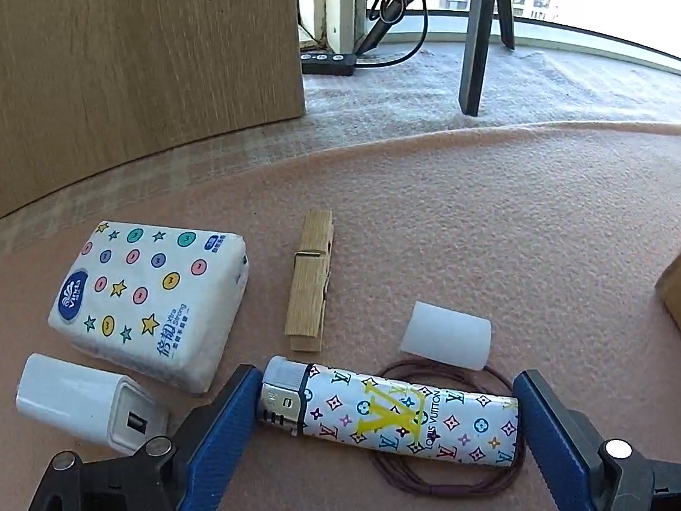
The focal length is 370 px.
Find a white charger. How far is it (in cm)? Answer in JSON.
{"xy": [104, 408], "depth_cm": 7.5}
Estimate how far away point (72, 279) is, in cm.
10.4
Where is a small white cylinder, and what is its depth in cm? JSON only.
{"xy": [442, 335], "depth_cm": 12.1}
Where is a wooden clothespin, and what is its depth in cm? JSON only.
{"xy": [312, 261], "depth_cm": 14.0}
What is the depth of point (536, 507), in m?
0.096
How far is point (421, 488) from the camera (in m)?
0.100
